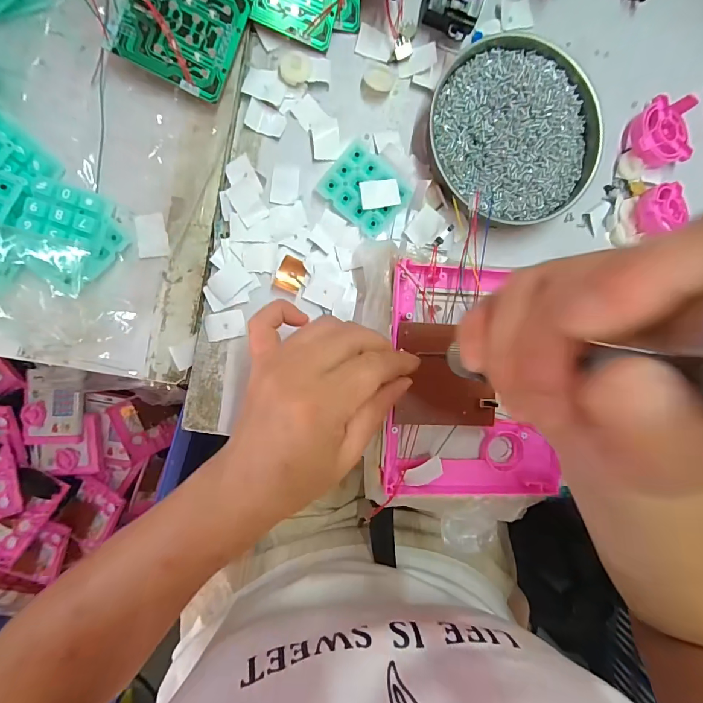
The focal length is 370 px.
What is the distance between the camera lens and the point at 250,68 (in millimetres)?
271

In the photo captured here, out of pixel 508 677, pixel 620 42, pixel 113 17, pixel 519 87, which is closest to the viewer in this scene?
pixel 508 677

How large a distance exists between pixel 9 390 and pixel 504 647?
102.6 cm

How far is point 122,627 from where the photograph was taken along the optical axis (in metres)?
0.217

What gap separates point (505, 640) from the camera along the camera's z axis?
21.6 centimetres

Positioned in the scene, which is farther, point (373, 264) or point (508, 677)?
point (373, 264)

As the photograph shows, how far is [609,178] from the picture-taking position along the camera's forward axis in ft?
1.038

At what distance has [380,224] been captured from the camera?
0.944 ft

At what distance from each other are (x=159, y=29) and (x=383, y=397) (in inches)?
10.92

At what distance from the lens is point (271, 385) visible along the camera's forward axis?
195 millimetres

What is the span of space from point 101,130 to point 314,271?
6.80 inches

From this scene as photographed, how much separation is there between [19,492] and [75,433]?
15.4 cm

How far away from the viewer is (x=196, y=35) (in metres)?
0.246

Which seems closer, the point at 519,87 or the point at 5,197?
the point at 5,197

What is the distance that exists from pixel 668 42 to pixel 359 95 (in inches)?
10.91

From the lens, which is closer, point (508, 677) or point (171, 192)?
point (508, 677)

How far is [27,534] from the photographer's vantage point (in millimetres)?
776

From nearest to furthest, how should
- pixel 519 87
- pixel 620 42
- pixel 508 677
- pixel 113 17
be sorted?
pixel 508 677
pixel 113 17
pixel 519 87
pixel 620 42

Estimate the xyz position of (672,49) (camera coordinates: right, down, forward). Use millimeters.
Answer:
(277, -261, 319)

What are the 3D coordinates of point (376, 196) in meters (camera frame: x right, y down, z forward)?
(0.019, -0.117, 0.281)

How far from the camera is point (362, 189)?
10.99 inches

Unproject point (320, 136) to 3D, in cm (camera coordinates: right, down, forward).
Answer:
(-2.4, -16.3, 28.2)

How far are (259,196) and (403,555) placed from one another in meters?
0.325
